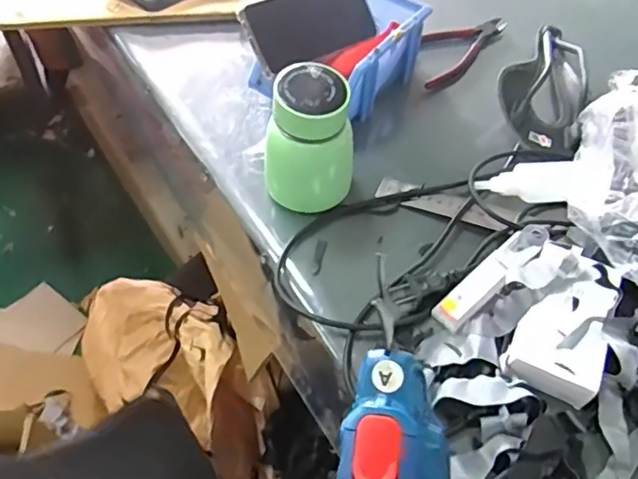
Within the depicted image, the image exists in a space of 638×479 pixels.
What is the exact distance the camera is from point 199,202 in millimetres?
1352

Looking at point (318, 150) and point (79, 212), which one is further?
point (79, 212)

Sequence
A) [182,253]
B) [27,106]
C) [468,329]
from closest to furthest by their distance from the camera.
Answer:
[468,329] → [182,253] → [27,106]

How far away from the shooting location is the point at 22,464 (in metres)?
0.27

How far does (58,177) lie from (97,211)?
0.603 ft

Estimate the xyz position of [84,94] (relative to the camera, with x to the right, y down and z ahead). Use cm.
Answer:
(-68.5, -42.3, 167.1)

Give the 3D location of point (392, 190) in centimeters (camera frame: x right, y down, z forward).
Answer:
(7.2, -4.8, 56.0)

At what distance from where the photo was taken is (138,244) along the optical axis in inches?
62.10

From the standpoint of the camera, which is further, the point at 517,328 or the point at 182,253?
the point at 182,253

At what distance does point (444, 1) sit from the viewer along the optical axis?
82.6 cm

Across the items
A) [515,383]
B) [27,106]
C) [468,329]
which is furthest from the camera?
[27,106]

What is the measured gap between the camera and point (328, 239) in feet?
1.73

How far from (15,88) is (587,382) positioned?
70.60 inches

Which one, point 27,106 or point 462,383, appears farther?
point 27,106

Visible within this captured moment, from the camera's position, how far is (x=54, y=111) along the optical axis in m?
1.82

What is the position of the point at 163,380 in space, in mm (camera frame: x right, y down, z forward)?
(-293, 266, 1079)

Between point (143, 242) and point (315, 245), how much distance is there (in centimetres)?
116.3

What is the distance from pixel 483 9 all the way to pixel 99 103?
3.796 feet

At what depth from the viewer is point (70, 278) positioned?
1527 millimetres

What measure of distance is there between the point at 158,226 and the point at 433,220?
3.275 feet

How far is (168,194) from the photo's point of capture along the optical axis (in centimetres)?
139.2

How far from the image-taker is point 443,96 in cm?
72.3

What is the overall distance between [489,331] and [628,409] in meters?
0.12
